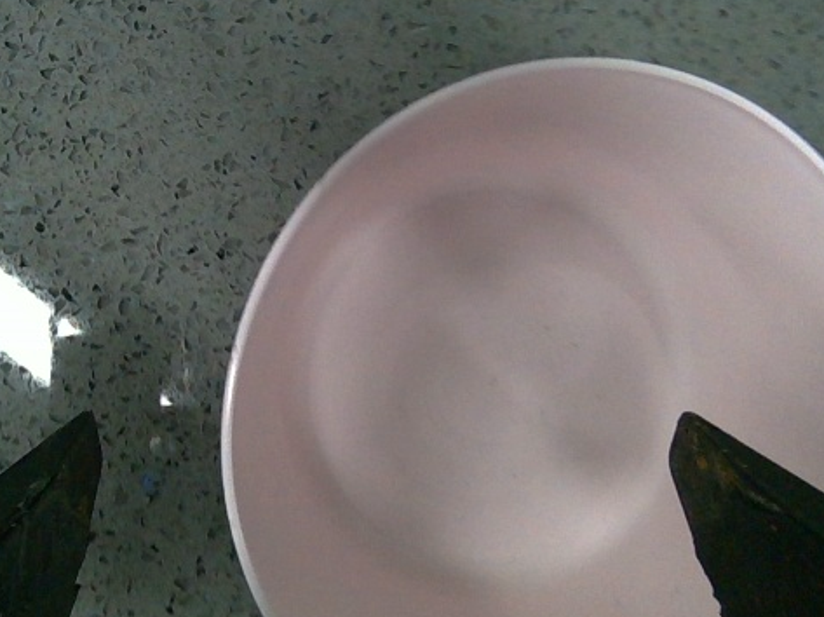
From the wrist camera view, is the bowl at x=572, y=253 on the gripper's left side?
No
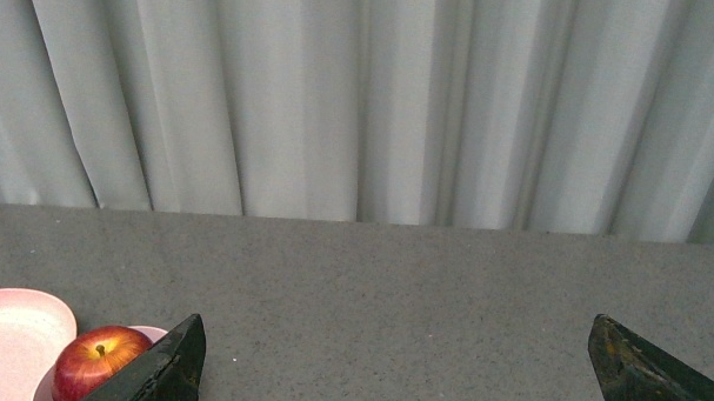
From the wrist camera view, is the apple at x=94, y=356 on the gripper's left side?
Yes
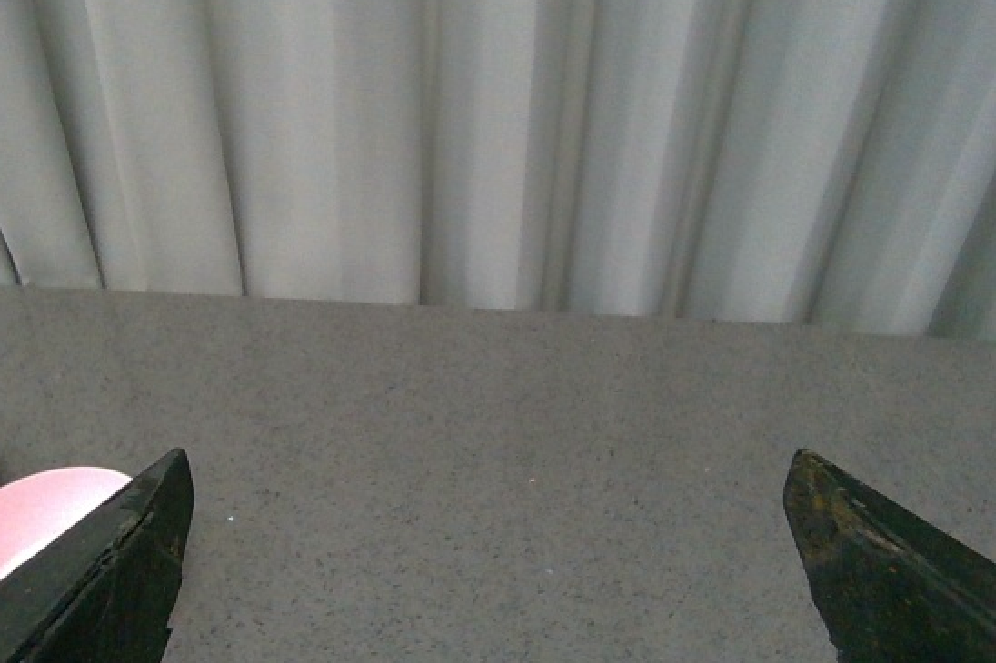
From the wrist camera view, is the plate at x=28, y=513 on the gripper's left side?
Yes
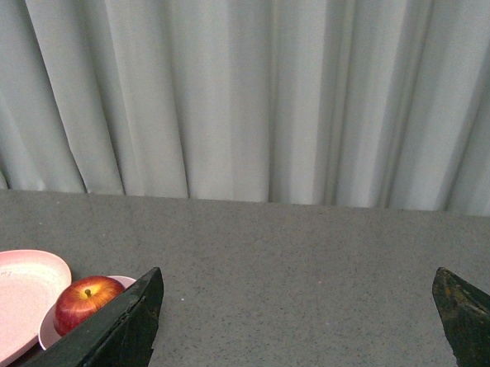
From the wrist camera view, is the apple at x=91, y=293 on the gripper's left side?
Yes
